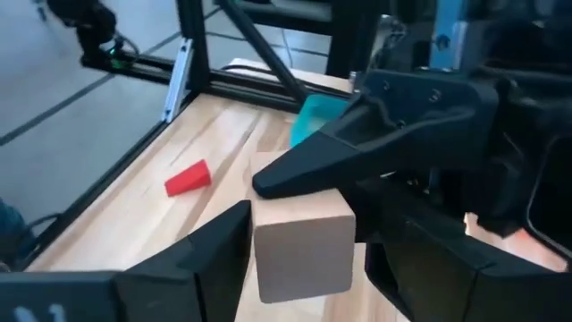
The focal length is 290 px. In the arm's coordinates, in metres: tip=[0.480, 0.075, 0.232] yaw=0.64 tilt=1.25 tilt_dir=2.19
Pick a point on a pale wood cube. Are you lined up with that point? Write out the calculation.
Pale wood cube: at (303, 241)
Going straight down, the gripper lands at: (316, 212)
Offset right in the picture: about -0.007 m
Offset up in the picture: about -0.020 m
Picture right, in the arm's axes = (cos(yaw), sin(yaw)) = (cos(0.64), sin(0.64)) = (0.802, 0.597)
Picture up, in the arm's axes = (-sin(yaw), cos(yaw)) = (-0.597, 0.802)
Move = offset right * picture right + offset up * picture up = -0.007 * (0.802, 0.597) + (-0.020) * (-0.597, 0.802) = (0.006, -0.020) m
New position = tip + move = (0.480, 0.075) + (0.006, -0.020) = (0.486, 0.055) m
Length of the move = sqrt(0.006^2 + (-0.020)^2) = 0.021 m
Lined up (within 0.02 m)? 0.021 >= 0.02, so no
